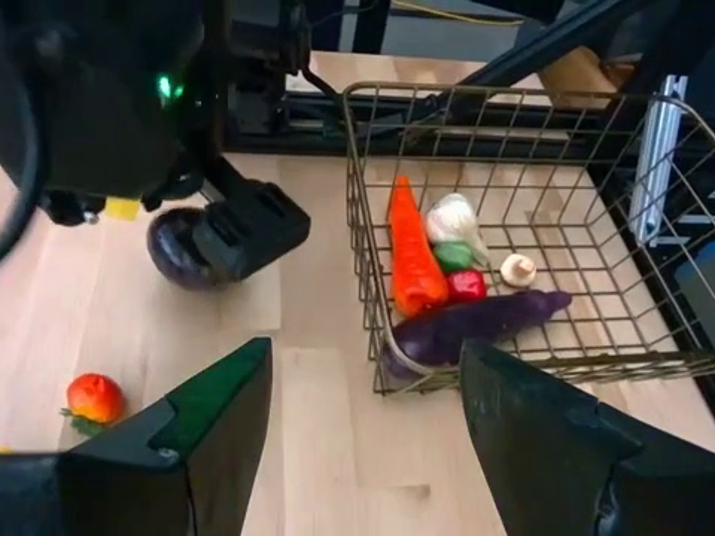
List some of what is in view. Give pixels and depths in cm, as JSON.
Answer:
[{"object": "eggplant", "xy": [480, 326], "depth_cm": 35.8}, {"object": "carrot", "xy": [411, 258], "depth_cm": 38.7}]

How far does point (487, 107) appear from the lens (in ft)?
1.744

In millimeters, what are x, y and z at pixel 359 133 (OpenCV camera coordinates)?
(1, -134, 481)

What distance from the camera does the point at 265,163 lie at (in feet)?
1.529

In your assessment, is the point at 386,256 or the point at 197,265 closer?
the point at 197,265

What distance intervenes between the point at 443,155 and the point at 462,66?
0.614 feet

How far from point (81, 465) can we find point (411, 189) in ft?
1.503

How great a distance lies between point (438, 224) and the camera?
1.367 ft

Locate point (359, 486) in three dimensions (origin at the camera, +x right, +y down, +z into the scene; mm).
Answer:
(1, 141, 311)

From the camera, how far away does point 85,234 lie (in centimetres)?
38.8

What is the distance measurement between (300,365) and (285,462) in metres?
0.069

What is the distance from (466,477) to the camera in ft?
1.070

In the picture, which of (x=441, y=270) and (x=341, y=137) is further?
(x=341, y=137)

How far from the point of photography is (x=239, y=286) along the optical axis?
1.255 feet

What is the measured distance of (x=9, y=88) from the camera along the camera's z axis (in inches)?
5.41

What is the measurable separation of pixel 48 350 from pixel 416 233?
29.4 cm

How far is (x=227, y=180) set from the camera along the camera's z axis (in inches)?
9.98

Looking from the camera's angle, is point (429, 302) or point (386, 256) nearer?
point (429, 302)
